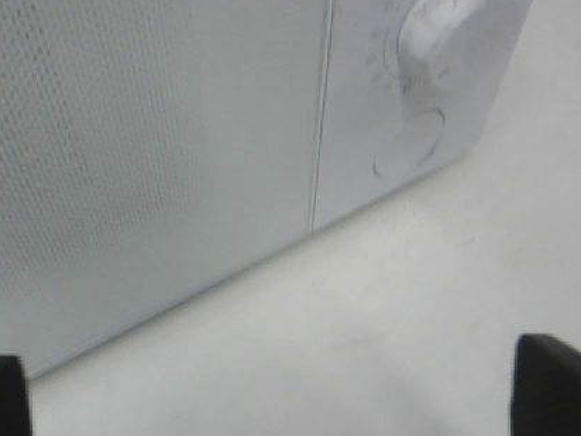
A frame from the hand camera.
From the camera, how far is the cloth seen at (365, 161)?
I don't see any cloth in this image.

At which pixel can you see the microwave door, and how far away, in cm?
(82, 129), 18.3 centimetres

